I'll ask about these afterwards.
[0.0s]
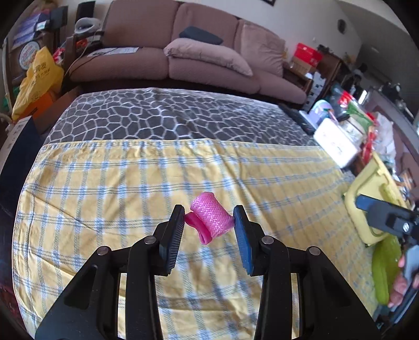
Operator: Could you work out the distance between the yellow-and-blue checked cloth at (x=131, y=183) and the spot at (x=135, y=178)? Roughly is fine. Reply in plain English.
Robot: roughly 1 cm
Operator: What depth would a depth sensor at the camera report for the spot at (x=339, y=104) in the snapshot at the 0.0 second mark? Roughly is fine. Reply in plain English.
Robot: I'd estimate 58 cm.
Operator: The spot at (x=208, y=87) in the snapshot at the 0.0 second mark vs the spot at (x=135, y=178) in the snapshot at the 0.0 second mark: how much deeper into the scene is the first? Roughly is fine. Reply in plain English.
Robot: The spot at (x=208, y=87) in the snapshot at the 0.0 second mark is 69 cm farther back.
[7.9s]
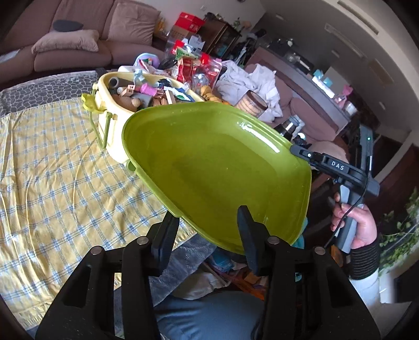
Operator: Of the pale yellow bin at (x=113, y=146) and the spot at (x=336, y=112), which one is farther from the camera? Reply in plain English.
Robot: The spot at (x=336, y=112) sits farther back.
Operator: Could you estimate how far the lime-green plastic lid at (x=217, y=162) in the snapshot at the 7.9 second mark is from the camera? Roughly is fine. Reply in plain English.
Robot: The camera is 24 cm from the lime-green plastic lid at (x=217, y=162) in the snapshot at the 7.9 second mark.
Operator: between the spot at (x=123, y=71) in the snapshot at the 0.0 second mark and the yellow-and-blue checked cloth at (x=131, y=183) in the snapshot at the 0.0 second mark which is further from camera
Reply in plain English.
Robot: The spot at (x=123, y=71) in the snapshot at the 0.0 second mark, by depth.
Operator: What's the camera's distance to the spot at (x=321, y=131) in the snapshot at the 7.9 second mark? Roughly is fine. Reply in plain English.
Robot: The depth is 127 cm.
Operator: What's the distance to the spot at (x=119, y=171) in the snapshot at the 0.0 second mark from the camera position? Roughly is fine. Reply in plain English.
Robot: The spot at (x=119, y=171) in the snapshot at the 0.0 second mark sits about 20 cm away.
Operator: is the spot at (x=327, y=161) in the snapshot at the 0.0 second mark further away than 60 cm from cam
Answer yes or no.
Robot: No
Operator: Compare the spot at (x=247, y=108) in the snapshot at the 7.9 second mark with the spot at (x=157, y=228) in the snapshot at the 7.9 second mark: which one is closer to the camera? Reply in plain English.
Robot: That would be the spot at (x=157, y=228) in the snapshot at the 7.9 second mark.
